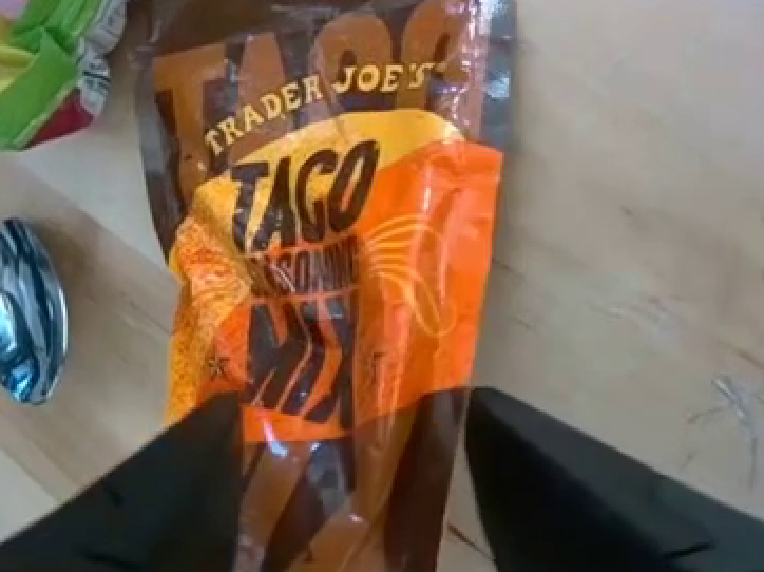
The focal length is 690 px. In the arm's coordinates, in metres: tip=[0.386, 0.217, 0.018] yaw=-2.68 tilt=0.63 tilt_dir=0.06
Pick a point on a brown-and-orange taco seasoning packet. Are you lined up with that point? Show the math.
Brown-and-orange taco seasoning packet: at (328, 296)
Going straight down, the gripper lands at: (370, 428)
Error right in the picture ≈ -0.005 m
Error up in the picture ≈ 0.021 m
Picture right, in the arm's axes = (cos(yaw), sin(yaw)) = (cos(-2.68), sin(-2.68)) = (-0.895, -0.445)
Picture up, in the arm's axes = (-sin(yaw), cos(yaw)) = (0.445, -0.895)
Move = error right × picture right + error up × picture up = -0.005 × (-0.895, -0.445) + 0.021 × (0.445, -0.895) = (0.014, -0.017) m
Goal = tip + move = (0.386, 0.217) + (0.014, -0.017) = (0.400, 0.200) m
Length of the move = √(0.014² + (-0.017)²) = 0.022 m
Lined up (within 0.02 m)? 0.022 ≥ 0.02, so no
